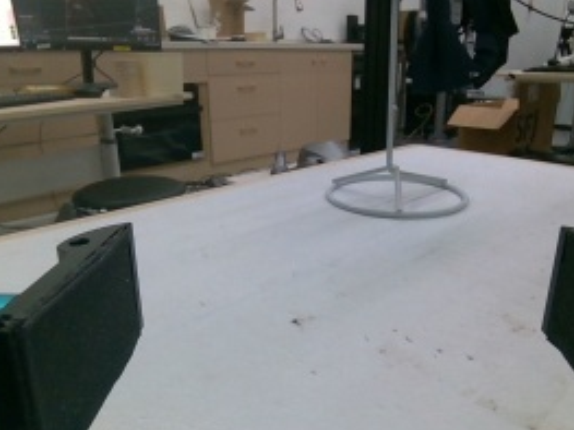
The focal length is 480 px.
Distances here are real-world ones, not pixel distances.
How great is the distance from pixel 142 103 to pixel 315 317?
144.5cm

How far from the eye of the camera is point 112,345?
8.0 cm

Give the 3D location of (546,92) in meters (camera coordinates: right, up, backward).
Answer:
(1.271, 0.598, -2.295)

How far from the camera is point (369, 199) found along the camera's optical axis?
464 millimetres

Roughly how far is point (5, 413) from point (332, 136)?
3608 millimetres

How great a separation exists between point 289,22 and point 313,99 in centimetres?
61.3

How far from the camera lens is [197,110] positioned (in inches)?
117.52

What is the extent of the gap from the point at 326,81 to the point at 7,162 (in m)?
2.29

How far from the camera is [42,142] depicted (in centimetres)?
228.5

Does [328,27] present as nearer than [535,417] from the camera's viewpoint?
No

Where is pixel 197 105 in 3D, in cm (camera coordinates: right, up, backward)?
(-55.4, 67.7, -296.5)

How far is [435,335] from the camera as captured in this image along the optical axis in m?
0.24

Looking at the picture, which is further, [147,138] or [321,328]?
[147,138]

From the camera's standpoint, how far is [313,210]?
43.6 centimetres

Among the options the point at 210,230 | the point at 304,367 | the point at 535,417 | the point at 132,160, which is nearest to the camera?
the point at 535,417

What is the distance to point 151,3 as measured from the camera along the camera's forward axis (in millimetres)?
1947

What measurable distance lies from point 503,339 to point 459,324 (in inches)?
0.89

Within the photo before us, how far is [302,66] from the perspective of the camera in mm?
3285

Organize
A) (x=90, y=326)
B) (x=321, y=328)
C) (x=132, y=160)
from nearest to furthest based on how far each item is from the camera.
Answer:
(x=90, y=326) → (x=321, y=328) → (x=132, y=160)

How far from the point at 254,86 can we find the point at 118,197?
2.03 m

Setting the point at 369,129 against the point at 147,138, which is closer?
the point at 369,129

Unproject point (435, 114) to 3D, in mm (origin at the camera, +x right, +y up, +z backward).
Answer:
(1127, 761, -3589)

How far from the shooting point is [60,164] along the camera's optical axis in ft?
6.08
